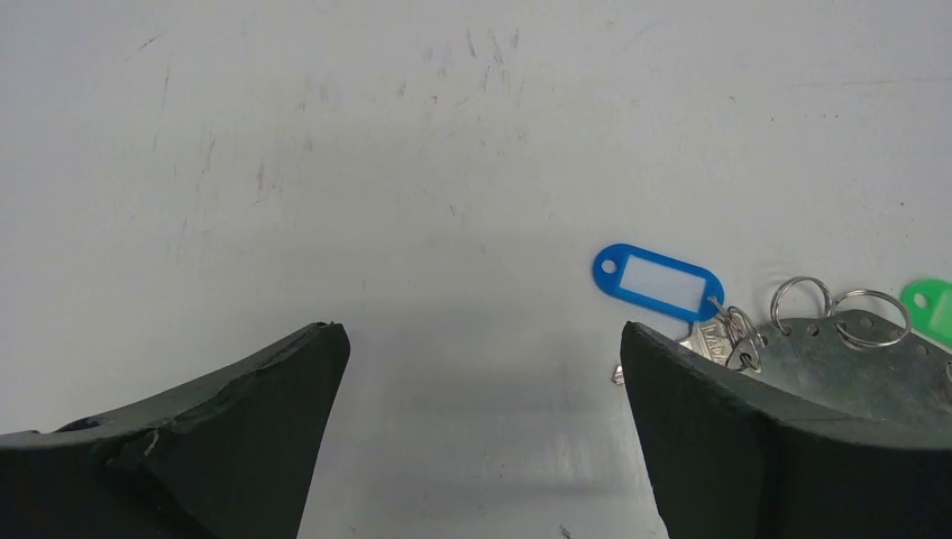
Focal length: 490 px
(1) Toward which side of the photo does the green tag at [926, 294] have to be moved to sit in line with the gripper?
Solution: Left.
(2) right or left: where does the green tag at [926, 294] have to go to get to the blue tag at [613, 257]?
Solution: Left.
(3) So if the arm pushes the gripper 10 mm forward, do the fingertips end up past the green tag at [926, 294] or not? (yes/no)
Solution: No.
